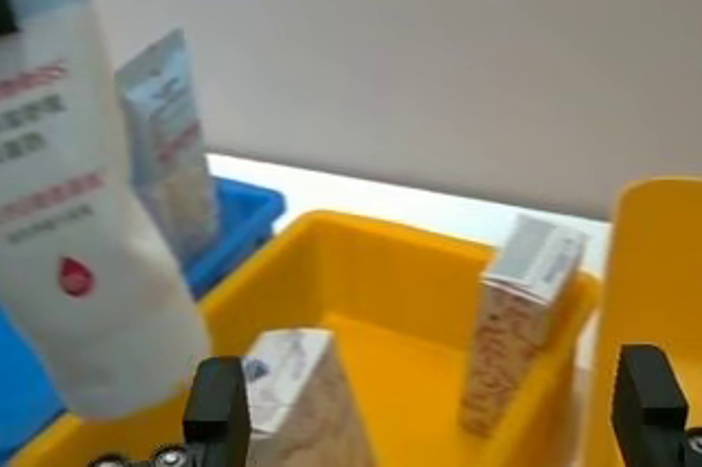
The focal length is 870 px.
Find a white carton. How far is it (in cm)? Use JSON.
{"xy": [523, 283], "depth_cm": 38.4}
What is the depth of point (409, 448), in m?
0.442
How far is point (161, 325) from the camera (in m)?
0.250
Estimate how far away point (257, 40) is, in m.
0.674
